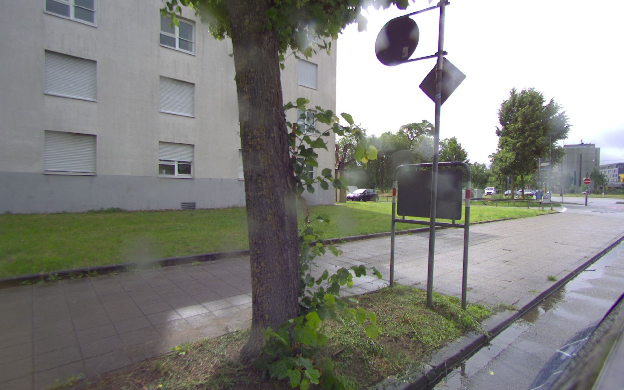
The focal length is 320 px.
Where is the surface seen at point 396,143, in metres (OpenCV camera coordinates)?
(14.14, -7.35, 51.52)

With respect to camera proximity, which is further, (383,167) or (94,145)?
(383,167)

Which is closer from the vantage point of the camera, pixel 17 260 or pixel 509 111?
pixel 17 260

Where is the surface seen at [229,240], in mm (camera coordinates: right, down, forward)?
(-1755, 1047, 7217)

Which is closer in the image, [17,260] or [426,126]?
[17,260]

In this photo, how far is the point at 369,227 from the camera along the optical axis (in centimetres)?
948

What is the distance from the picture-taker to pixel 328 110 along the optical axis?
9.04 ft

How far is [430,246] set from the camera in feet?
25.7

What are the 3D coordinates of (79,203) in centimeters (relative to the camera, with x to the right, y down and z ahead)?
(-844, 45, 1192)

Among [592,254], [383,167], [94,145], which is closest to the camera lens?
[592,254]

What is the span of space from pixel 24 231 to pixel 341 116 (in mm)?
8293

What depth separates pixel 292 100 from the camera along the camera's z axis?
2.46 metres

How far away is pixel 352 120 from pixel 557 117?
37.3 metres

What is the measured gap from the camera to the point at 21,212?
35.1ft

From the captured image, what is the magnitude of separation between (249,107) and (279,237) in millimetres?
5599

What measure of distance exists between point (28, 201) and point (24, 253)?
24.9ft

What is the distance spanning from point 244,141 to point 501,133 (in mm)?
31100

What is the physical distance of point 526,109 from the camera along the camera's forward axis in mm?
32162

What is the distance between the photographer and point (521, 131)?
32413 millimetres

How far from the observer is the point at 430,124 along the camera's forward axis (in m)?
58.6

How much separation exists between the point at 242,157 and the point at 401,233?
952 cm

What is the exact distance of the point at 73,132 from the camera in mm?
11890

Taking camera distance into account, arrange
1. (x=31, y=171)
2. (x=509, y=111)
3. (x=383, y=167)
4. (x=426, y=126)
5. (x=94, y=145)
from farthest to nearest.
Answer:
(x=426, y=126) > (x=383, y=167) > (x=509, y=111) > (x=94, y=145) > (x=31, y=171)
